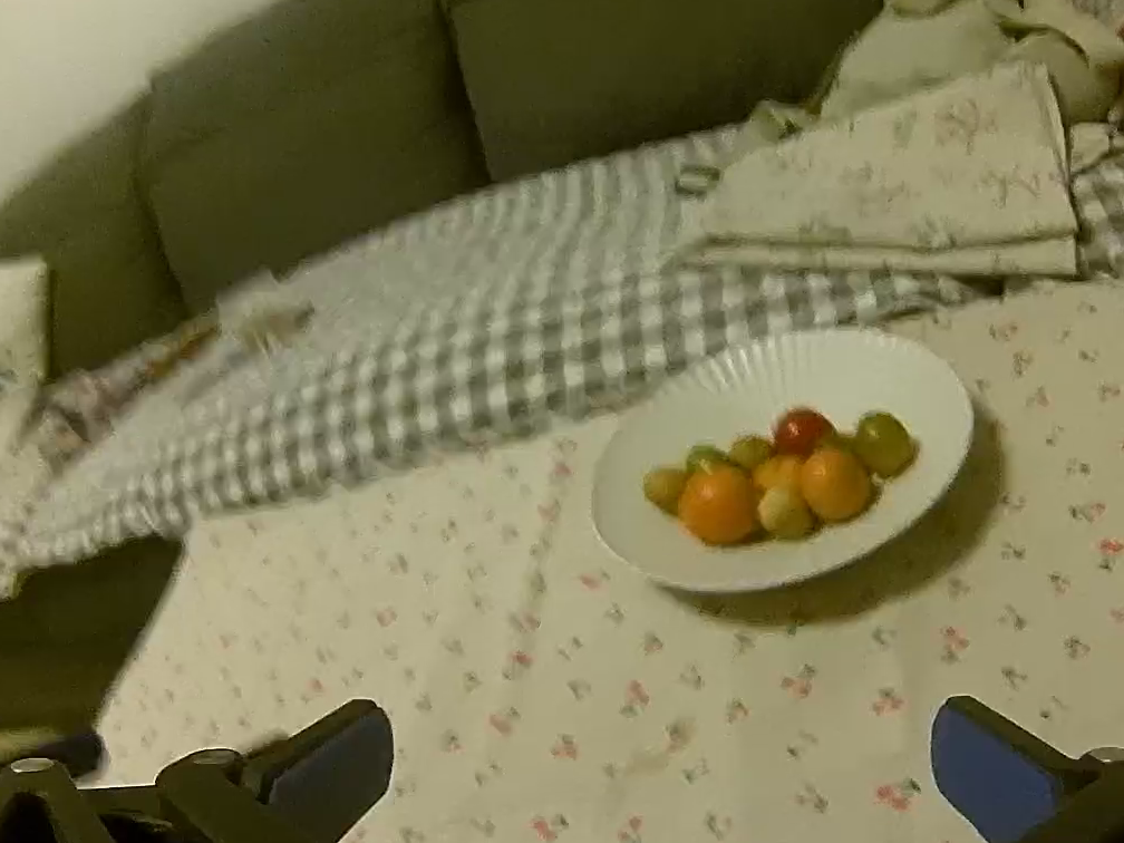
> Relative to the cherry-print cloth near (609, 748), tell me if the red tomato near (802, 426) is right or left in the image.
right
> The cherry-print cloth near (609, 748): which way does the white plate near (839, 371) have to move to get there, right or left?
left
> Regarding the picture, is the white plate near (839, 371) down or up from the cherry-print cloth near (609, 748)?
up
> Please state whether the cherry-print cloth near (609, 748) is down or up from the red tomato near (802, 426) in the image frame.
down
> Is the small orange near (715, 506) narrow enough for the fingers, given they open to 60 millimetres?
yes
